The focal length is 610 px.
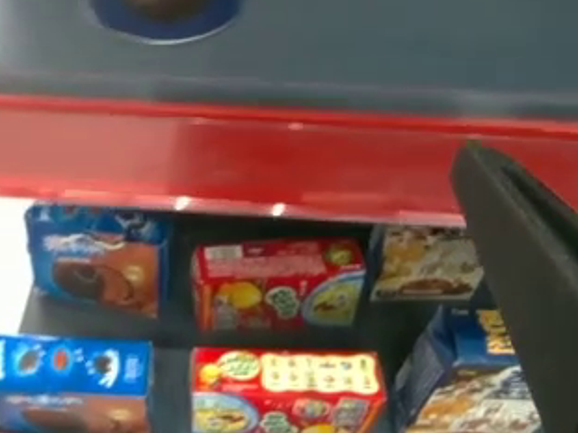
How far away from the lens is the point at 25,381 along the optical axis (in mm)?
456

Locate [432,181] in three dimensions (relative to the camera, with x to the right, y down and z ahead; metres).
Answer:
(0.051, -0.013, 0.238)

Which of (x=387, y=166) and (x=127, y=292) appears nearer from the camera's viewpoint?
(x=387, y=166)

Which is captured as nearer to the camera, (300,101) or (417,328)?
(300,101)

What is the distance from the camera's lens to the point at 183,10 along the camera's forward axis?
22.5 cm

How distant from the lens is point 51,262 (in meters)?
0.569

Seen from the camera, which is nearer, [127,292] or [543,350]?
[543,350]

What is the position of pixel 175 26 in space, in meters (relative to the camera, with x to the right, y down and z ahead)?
(-0.044, -0.074, 0.229)

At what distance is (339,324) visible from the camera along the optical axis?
2.042 ft

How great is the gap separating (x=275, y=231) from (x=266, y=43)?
0.361m

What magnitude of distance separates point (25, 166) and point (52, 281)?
397mm

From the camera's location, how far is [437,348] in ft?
1.580

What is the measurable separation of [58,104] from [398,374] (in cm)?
43.3

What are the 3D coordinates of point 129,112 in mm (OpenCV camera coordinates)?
(-59, -38, 217)

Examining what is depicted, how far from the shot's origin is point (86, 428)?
503mm

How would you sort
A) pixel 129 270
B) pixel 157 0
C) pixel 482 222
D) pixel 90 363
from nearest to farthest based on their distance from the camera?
1. pixel 482 222
2. pixel 157 0
3. pixel 90 363
4. pixel 129 270

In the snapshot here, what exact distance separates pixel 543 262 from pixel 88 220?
0.491 metres

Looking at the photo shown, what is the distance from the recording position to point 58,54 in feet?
0.725

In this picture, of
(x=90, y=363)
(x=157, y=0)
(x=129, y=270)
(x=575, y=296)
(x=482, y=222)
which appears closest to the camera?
(x=575, y=296)

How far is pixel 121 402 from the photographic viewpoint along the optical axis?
474 millimetres

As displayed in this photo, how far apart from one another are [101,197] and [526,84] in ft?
0.532

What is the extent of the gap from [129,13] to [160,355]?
0.421m

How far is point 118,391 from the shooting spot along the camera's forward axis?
1.529 feet
